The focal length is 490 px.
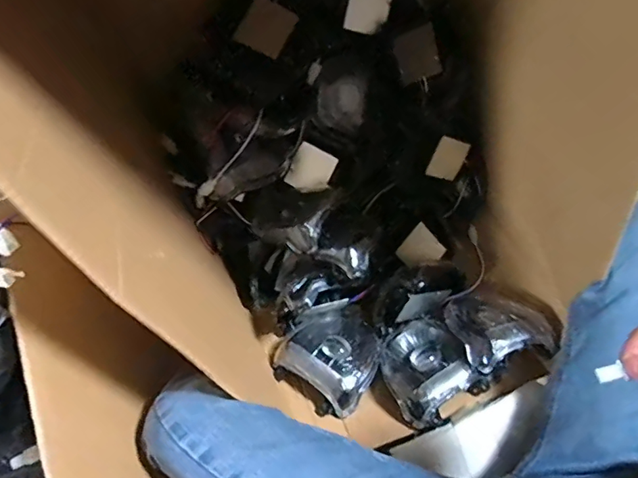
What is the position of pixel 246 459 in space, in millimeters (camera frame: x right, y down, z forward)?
(-63, 194, 438)

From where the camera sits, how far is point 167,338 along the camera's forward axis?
0.400 m

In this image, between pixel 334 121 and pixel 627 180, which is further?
pixel 334 121

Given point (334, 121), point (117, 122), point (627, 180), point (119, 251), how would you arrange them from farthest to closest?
1. point (334, 121)
2. point (117, 122)
3. point (627, 180)
4. point (119, 251)

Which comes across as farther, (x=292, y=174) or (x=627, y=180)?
(x=292, y=174)

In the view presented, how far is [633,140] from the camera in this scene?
46.0cm

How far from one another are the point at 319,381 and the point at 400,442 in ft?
0.417

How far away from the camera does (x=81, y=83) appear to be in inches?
25.96

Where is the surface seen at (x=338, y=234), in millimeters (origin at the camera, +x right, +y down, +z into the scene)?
(27, -6, 688)

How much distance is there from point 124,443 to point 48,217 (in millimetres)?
248

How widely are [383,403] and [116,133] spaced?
51.3 cm

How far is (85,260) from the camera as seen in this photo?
0.340 m

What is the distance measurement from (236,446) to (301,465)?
6.3cm

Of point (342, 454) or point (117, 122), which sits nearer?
point (342, 454)

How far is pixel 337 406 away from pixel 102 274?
1.257 feet

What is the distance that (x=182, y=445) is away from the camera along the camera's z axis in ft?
1.442

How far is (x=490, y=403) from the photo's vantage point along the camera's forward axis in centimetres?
60.4

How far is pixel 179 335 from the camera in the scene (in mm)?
416

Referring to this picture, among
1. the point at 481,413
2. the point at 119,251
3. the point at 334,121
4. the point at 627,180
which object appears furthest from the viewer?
the point at 334,121

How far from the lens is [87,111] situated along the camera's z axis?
66.6cm

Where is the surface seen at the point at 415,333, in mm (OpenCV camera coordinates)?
(136, 133, 681)

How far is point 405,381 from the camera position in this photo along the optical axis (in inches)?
25.05

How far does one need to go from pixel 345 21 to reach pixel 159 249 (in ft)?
1.493
